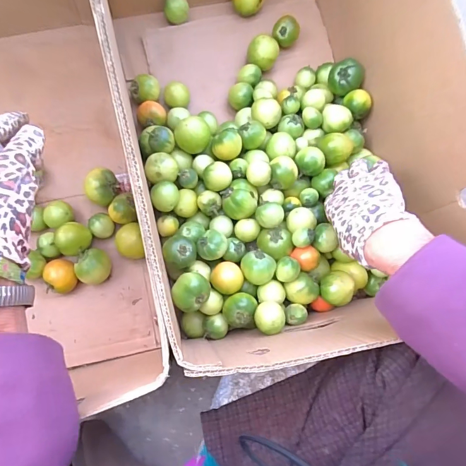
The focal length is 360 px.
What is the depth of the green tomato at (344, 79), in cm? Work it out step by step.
Endpoints: (345, 58), (345, 95)
Real size ≈ 5.3 cm
Size in pixels = 95 − 58 = 37 px
Depth = focal length × real size / size in pixels = 360 × 5.3 / 37 = 51.6 cm
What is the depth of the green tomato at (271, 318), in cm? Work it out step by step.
Endpoints: (269, 301), (269, 335)
Real size ≈ 4.1 cm
Size in pixels = 335 − 301 = 34 px
Depth = focal length × real size / size in pixels = 360 × 4.1 / 34 = 43.4 cm
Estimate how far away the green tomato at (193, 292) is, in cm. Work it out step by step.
Endpoints: (190, 272), (190, 312)
Real size ≈ 4.8 cm
Size in pixels = 312 − 272 = 40 px
Depth = focal length × real size / size in pixels = 360 × 4.8 / 40 = 43.2 cm
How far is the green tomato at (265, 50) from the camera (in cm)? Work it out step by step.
Endpoints: (272, 36), (255, 65)
Real size ≈ 5.0 cm
Size in pixels = √((272 − 255)² + (65 − 36)²) = 34 px
Depth = focal length × real size / size in pixels = 360 × 5.0 / 34 = 52.9 cm
